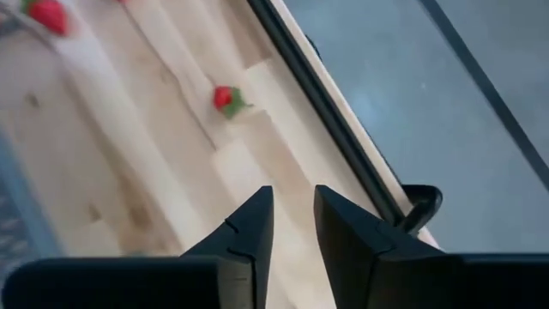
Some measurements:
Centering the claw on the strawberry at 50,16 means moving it 25.9 cm left and 9.0 cm up.
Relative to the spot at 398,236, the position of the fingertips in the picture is higher.
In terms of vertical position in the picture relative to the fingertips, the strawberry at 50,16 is further up.
